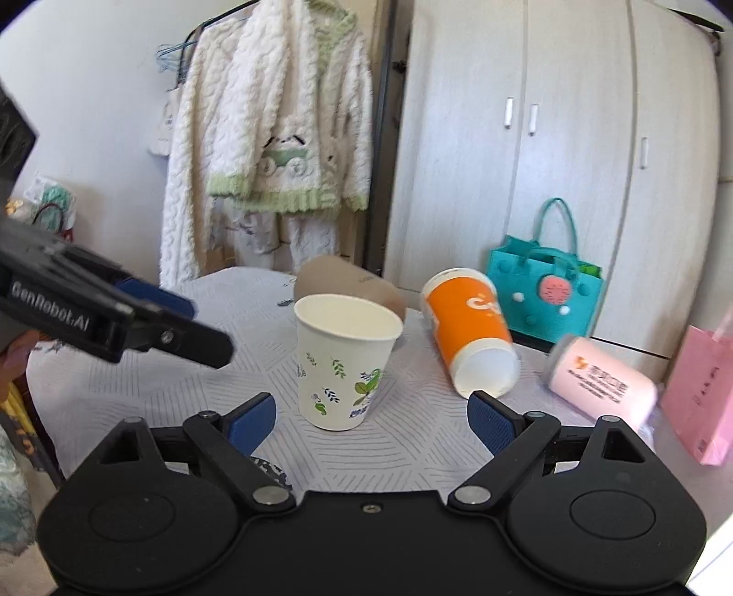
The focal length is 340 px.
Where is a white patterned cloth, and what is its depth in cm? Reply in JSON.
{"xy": [416, 441], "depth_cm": 24.1}
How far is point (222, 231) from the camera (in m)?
1.460
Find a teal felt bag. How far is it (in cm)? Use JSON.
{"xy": [548, 292], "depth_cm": 72.3}
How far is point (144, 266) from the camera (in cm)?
128.3
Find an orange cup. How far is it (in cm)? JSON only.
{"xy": [462, 309], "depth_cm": 32.0}
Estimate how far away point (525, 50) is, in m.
0.687
